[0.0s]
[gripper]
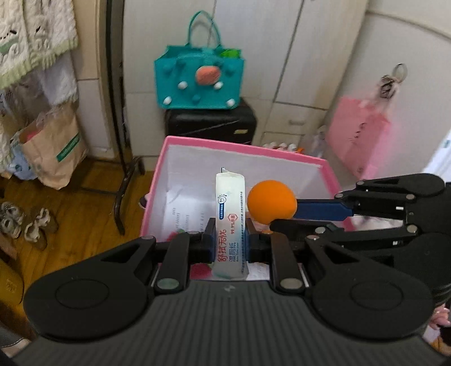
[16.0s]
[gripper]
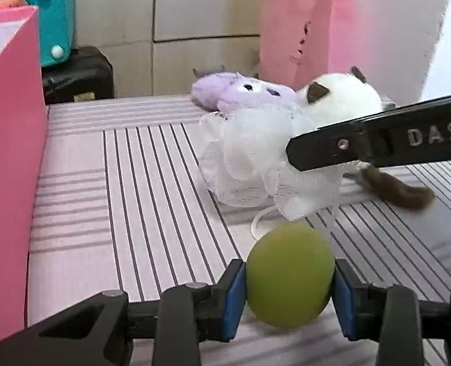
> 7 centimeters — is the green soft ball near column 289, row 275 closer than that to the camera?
No.
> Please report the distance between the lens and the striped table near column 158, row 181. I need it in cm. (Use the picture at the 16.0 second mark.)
27.5
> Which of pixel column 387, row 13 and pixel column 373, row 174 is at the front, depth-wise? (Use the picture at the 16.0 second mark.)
pixel column 373, row 174
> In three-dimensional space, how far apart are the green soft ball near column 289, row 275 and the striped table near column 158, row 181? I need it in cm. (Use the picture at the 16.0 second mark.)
16.7
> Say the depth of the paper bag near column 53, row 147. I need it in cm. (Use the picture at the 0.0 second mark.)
68.9
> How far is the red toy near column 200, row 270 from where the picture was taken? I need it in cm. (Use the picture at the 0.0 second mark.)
21.0
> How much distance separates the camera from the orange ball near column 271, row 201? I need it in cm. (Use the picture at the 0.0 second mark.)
16.1
